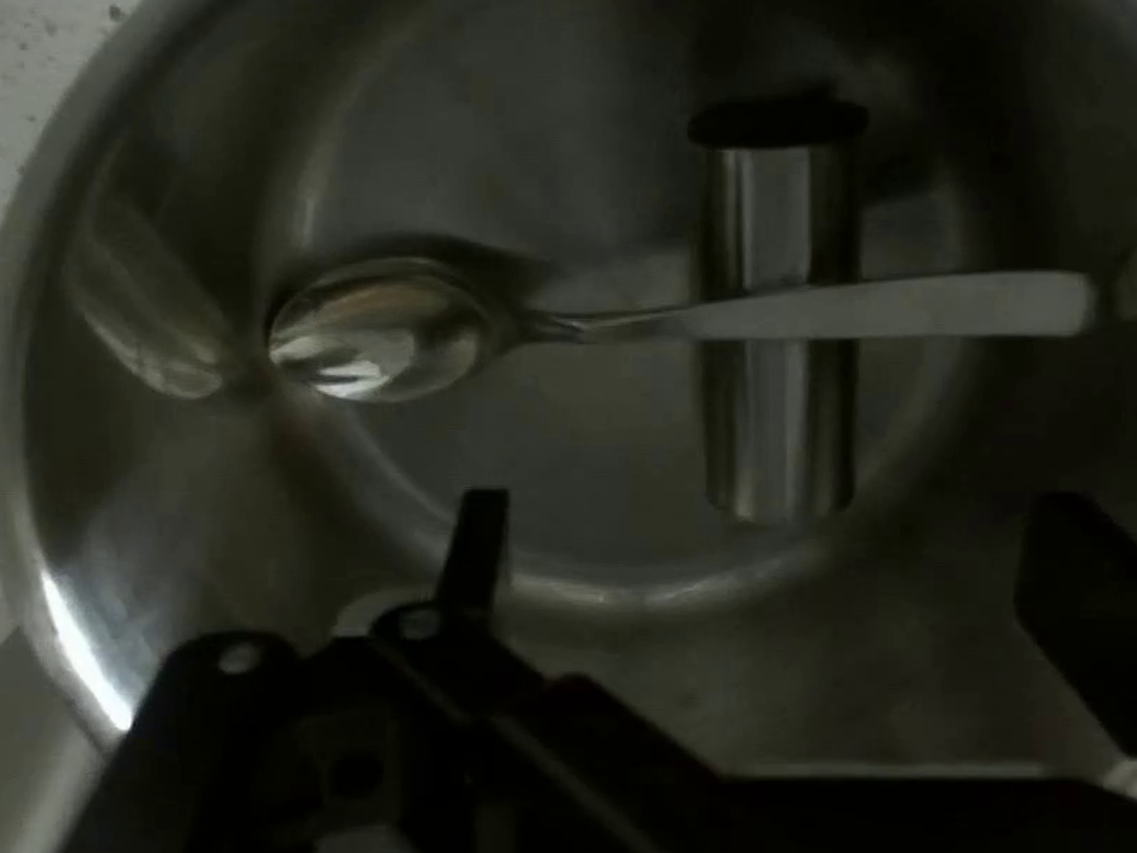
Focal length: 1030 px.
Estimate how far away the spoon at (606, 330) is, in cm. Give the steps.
Actual span ≈ 15.2 cm
Edge pixels: (270, 330), (1082, 330)
Span in pixels = 1082 - 270 = 812 px
Depth = focal length · actual span / span in pixels = 1030 · 15.2 / 812 = 19.3 cm
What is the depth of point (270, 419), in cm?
22.0
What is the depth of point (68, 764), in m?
0.191
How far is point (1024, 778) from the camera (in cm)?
9.5
